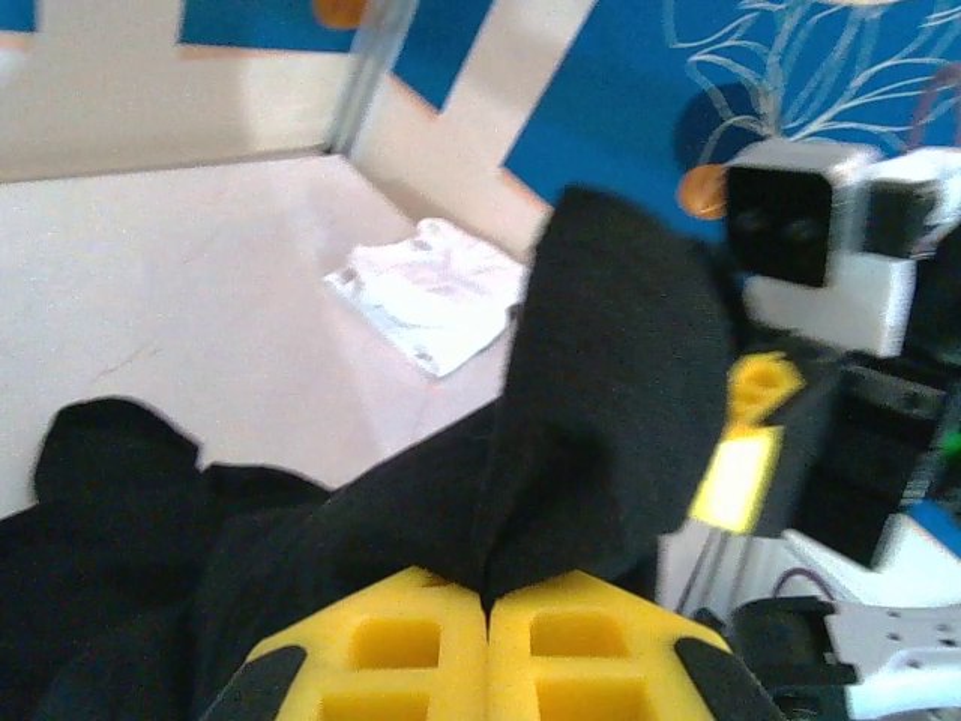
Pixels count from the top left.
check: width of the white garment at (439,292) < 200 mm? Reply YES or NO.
YES

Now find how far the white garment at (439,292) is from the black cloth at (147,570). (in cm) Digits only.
38.4

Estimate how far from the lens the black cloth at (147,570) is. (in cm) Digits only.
32.5

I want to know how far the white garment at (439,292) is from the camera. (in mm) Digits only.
628

